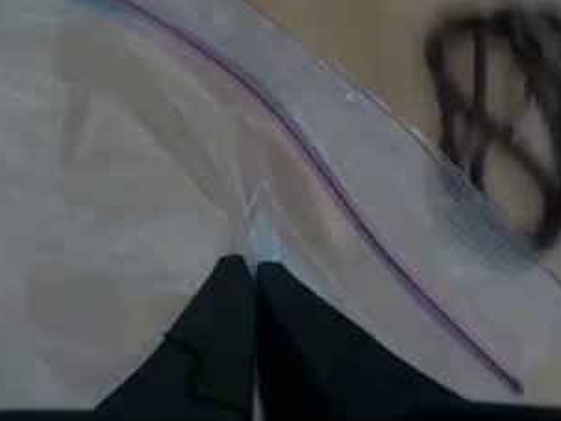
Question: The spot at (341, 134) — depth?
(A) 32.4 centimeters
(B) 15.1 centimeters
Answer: B

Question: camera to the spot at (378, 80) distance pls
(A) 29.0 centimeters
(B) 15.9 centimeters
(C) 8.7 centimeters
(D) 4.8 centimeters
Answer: B

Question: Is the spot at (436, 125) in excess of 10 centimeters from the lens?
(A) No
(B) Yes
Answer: B

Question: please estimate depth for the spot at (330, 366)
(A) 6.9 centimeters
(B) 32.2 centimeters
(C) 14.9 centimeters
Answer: A

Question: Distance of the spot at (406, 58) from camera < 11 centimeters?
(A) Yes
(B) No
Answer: B

